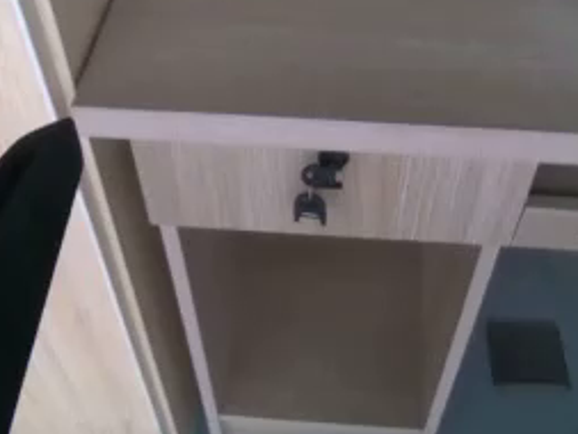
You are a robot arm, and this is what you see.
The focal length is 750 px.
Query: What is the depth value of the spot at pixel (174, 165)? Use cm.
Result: It's 55.0 centimeters away.
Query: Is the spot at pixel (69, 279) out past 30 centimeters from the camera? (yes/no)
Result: Yes.
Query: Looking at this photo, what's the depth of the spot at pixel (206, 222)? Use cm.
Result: 60.3 centimeters, roughly.
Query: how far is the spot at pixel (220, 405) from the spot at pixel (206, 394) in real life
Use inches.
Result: Somewhere around 2.2 inches.
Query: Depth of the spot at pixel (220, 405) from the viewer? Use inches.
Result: It's roughly 37.5 inches from the lens.
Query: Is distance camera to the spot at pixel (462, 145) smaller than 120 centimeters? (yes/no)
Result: Yes.
